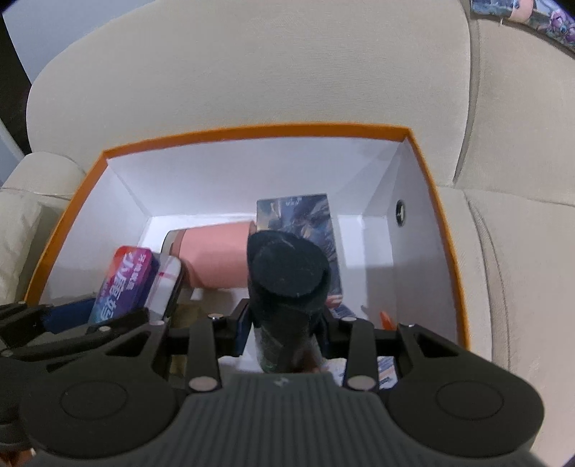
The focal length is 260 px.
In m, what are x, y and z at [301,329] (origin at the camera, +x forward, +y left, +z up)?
(0.105, -0.006, -0.035)

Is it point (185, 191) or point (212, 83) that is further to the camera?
point (212, 83)

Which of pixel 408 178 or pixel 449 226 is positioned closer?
pixel 408 178

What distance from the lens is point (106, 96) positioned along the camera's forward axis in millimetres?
340

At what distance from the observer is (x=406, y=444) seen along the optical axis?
1.43 inches

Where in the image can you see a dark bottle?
(287, 287)

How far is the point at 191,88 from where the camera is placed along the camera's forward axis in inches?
12.80

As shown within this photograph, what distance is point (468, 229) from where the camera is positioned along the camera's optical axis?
272 mm

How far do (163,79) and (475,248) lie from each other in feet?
1.549

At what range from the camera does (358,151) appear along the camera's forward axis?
0.205 meters

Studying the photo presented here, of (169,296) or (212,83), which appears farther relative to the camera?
(212,83)

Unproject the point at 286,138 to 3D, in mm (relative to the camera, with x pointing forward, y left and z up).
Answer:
(200, 0, 81)

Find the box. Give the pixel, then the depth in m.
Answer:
(251,133), 0.199 m

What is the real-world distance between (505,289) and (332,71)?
32.7cm

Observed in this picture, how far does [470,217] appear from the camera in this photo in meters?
0.282

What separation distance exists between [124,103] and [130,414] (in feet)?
1.534

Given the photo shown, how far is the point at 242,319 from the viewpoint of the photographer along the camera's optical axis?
0.360ft

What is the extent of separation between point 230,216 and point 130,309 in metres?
0.151

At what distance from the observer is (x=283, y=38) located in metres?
0.271
